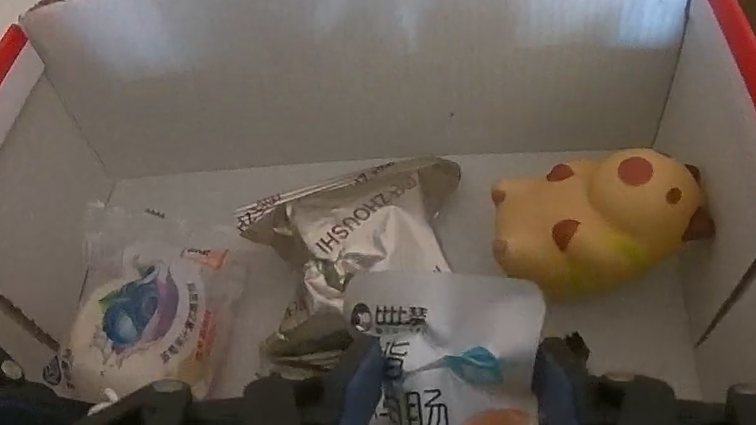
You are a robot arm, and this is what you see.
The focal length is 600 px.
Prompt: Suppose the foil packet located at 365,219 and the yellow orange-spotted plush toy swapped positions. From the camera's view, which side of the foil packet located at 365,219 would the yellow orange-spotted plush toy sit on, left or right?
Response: left

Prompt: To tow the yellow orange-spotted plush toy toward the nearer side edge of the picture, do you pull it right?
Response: yes

